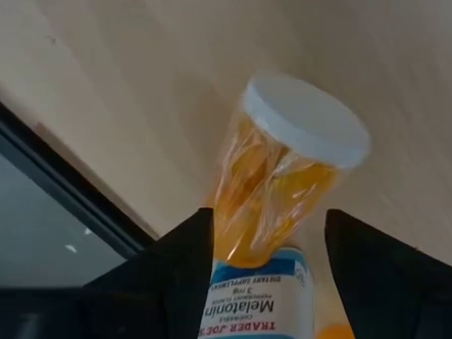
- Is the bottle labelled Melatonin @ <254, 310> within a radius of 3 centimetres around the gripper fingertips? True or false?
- False.
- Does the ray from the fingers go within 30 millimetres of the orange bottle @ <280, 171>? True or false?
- True.
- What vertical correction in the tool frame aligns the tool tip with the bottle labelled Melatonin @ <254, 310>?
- Down by 4.8 centimetres.
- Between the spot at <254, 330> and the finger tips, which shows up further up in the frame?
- The finger tips.
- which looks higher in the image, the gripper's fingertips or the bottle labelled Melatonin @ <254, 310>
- The gripper's fingertips.
